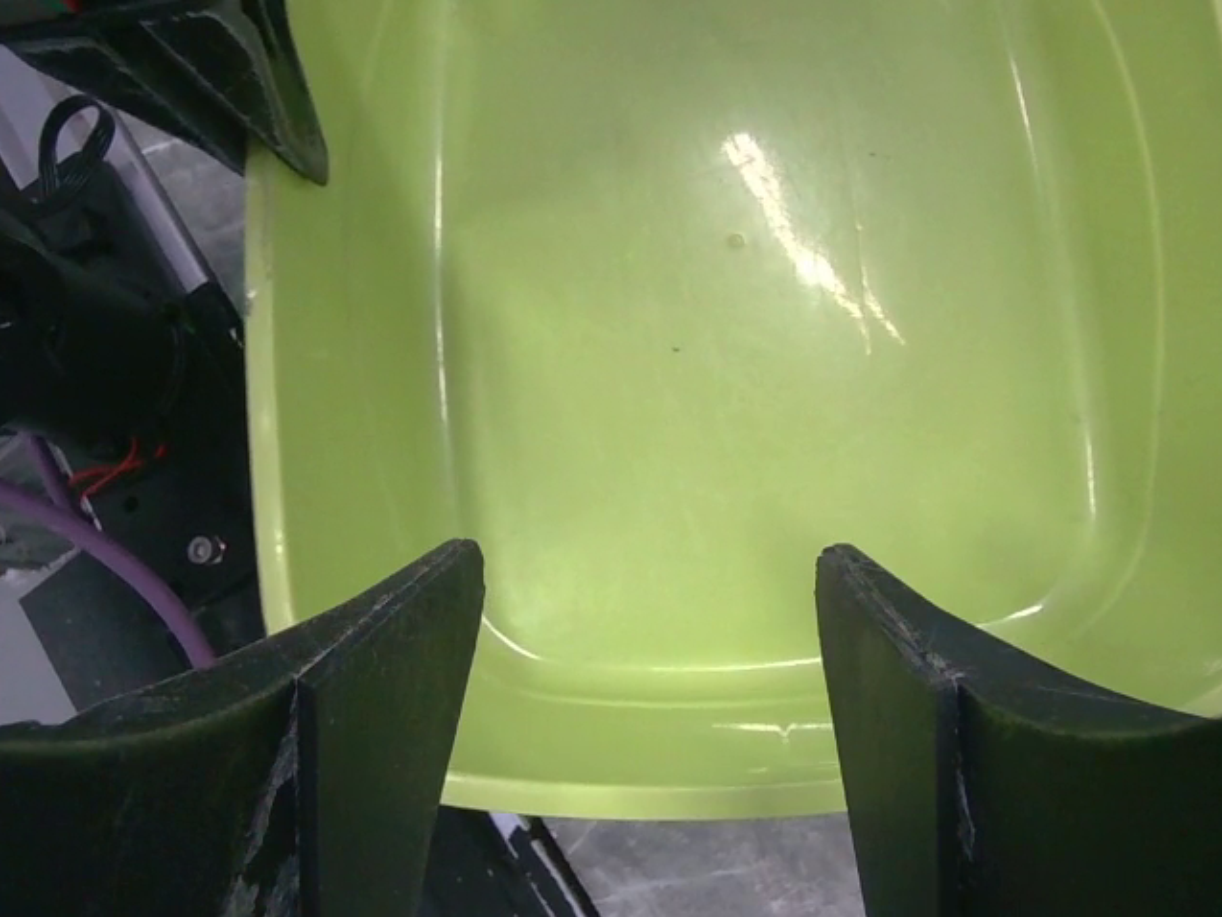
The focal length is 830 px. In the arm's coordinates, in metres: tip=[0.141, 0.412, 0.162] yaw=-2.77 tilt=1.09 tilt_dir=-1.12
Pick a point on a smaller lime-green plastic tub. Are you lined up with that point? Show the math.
Smaller lime-green plastic tub: pixel (752, 279)
Where the gripper would land if lowered straight down: (728, 597)
Offset right in the image ≈ 0.012 m
Offset up in the image ≈ 0.112 m
Image right, in the arm's axes = (cos(yaw), sin(yaw)) = (cos(-2.77), sin(-2.77)) = (-0.932, -0.363)
Image up, in the arm's axes = (-sin(yaw), cos(yaw)) = (0.363, -0.932)
Move = offset right · image right + offset up · image up = 0.012 · (-0.932, -0.363) + 0.112 · (0.363, -0.932) = (0.029, -0.109) m
Goal = tip + move = (0.141, 0.412) + (0.029, -0.109) = (0.170, 0.303) m
Distance to move = √(0.029² + (-0.109)²) = 0.113 m
Lined up (within 0.02 m)? 0.113 ≥ 0.02, so no
